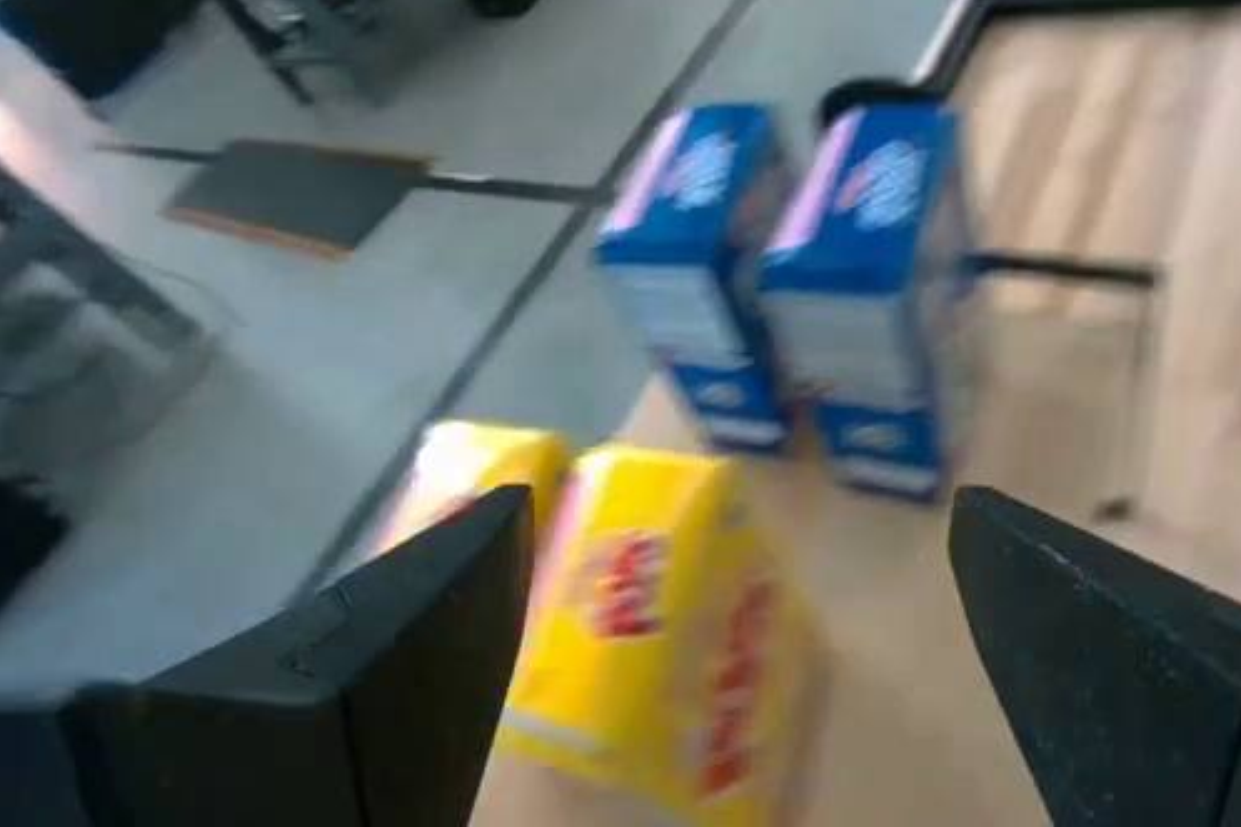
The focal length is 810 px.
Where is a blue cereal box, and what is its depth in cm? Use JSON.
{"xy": [692, 218], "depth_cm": 25.0}
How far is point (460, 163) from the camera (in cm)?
279.4
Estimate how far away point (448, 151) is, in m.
2.88
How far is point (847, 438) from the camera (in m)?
0.28
